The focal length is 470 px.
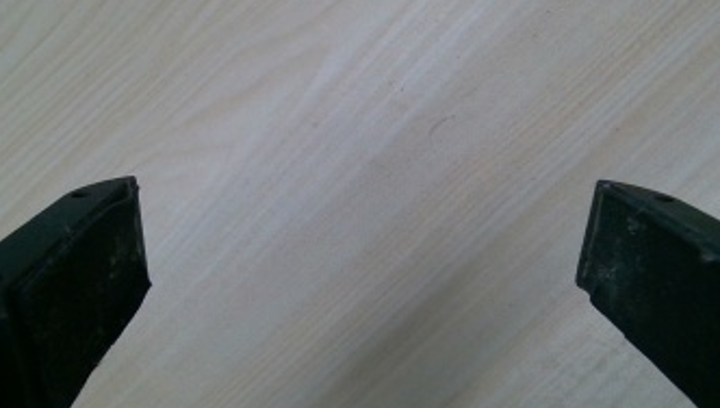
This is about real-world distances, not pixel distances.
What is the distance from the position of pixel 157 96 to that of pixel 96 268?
15.3 cm

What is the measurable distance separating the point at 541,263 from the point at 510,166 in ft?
0.121

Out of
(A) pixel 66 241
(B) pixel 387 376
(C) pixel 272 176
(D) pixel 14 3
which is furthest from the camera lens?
(D) pixel 14 3

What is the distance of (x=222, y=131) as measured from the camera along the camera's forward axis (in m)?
0.199

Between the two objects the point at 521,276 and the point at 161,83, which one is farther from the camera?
the point at 161,83

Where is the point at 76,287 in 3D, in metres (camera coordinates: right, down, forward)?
(-0.044, 0.013, 0.071)

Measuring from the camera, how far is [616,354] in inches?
6.31

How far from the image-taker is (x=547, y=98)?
0.181m

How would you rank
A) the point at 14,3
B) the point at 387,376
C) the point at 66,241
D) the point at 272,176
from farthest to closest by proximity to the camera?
the point at 14,3 > the point at 272,176 > the point at 387,376 > the point at 66,241

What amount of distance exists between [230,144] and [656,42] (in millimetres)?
169

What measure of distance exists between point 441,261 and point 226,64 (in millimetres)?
126

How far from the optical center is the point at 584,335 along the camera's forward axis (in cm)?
16.3

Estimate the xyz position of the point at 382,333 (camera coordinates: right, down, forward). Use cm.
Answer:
(0.8, 4.7, 17.2)

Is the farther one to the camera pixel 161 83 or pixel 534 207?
pixel 161 83

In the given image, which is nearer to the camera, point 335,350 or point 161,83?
point 335,350

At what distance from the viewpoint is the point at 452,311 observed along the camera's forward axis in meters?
0.170

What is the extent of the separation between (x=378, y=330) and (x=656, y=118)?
4.94 inches

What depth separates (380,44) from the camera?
0.197 m

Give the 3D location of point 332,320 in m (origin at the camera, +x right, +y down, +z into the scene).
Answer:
(-0.010, 0.043, 0.176)

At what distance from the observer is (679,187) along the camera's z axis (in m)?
0.168

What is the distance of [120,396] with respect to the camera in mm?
181

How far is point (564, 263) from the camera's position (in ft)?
0.553
